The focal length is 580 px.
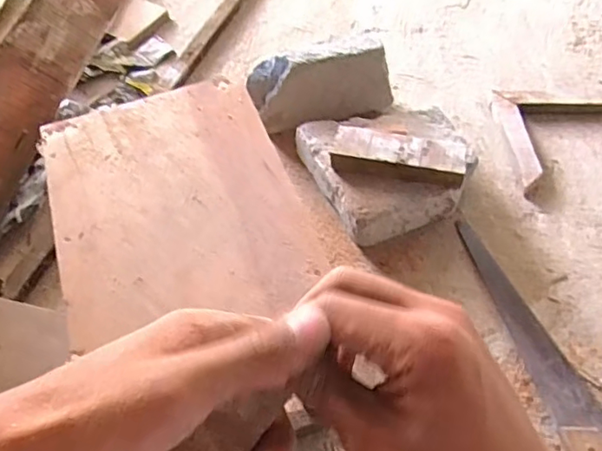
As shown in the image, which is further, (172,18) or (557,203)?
(172,18)

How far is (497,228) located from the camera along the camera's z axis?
30.73 inches

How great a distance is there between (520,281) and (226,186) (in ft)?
1.316

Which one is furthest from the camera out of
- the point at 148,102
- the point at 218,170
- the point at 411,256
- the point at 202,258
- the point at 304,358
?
the point at 411,256

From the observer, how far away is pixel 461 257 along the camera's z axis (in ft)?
2.488

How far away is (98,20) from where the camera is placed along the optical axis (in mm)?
1064

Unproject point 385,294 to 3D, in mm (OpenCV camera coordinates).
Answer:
(35, 28, 240)

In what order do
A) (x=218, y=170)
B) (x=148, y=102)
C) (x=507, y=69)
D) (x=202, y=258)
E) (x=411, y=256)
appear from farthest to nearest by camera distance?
(x=507, y=69)
(x=411, y=256)
(x=148, y=102)
(x=218, y=170)
(x=202, y=258)

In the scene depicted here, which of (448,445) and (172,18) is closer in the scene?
(448,445)

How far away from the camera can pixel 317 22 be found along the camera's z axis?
1.080 meters

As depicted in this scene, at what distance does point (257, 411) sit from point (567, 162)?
2.411 feet

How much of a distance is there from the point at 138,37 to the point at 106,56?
0.243ft

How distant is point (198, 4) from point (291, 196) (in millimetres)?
755

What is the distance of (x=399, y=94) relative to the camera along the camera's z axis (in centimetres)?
95.7

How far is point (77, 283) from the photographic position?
1.654 ft

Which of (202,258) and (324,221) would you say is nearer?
(202,258)

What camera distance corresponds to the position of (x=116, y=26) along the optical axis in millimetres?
1076

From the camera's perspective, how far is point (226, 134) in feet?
1.991

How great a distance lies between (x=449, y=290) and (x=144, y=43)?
711mm

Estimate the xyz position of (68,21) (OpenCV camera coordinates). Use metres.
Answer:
(-0.405, -0.355, 1.012)

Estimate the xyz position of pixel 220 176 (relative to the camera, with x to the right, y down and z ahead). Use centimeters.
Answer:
(-7.9, -4.8, 57.1)

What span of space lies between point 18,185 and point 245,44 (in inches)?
18.28

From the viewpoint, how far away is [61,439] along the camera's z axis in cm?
19.8
